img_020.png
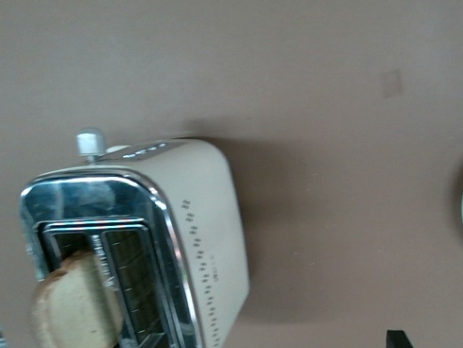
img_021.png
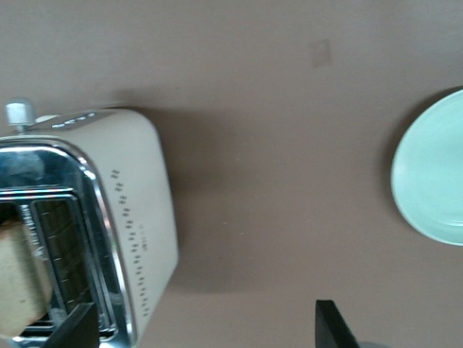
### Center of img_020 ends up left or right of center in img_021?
left

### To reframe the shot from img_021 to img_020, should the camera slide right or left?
left

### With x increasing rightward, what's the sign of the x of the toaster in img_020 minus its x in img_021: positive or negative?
positive

